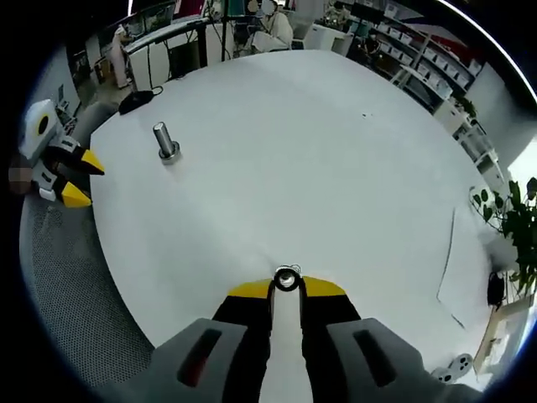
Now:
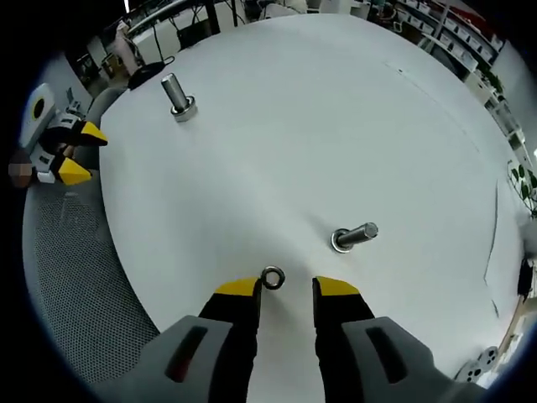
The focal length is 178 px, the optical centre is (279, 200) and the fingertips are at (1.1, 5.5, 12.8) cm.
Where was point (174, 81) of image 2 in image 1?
[164, 130]
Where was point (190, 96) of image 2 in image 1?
[175, 142]
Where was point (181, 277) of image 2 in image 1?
[170, 297]
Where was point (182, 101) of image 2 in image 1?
[169, 147]
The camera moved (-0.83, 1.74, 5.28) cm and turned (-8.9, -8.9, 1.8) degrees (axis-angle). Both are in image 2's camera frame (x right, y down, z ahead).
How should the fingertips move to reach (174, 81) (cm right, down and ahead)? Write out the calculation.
Same point in image 1: (164, 130)
Lens distortion: too large to triangulate
Depth by eye ≈ 14.4 cm
Right of the camera ≈ -12.1 cm
Down from the camera ≈ -13.9 cm
Offset = (right, down, depth) − fingertips = (-12.1, -13.9, 14.4) − (1.1, 5.5, 12.8) = (-13.2, -19.4, 1.6) cm
Between the fingers? no
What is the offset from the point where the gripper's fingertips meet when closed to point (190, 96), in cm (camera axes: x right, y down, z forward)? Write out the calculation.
Same point in image 1: (175, 142)
Lens distortion: too large to triangulate
Depth by eye ≈ 18.8 cm
Right of the camera ≈ -12.0 cm
Down from the camera ≈ -14.0 cm
Offset = (right, down, depth) − fingertips = (-12.0, -14.0, 18.8) − (1.1, 5.5, 12.8) = (-13.1, -19.5, 6.0) cm
Between the fingers? no
